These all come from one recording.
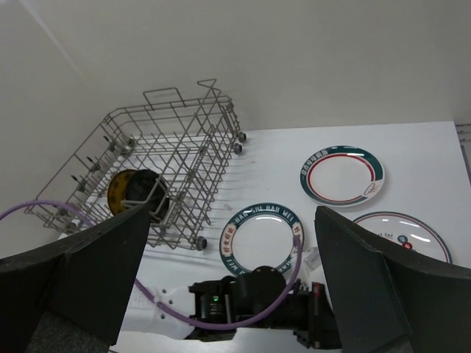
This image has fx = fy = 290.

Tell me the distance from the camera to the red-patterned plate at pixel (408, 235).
Roughly 22.7 inches from the viewpoint.
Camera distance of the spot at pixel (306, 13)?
Estimated at 24.7 inches.
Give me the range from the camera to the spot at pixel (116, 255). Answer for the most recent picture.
Estimated at 4.4 inches.
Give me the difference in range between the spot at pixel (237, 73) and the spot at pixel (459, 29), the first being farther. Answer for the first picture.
My estimate is 8.4 inches.
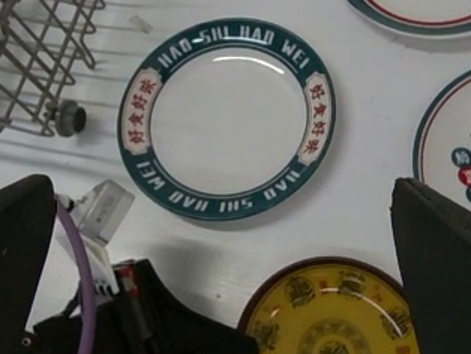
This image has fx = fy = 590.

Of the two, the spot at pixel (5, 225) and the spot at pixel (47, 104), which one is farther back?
The spot at pixel (47, 104) is the more distant one.
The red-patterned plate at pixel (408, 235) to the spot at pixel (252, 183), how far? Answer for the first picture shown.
Straight line: 15.6 inches.
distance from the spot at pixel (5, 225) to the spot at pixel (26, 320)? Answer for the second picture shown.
I'd say 1.0 inches.
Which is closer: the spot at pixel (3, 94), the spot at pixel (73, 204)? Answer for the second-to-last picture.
The spot at pixel (3, 94) is closer.
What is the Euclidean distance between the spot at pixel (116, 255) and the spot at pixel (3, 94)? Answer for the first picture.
Roughly 36.2 inches in a straight line.
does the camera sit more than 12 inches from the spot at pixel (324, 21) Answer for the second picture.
Yes
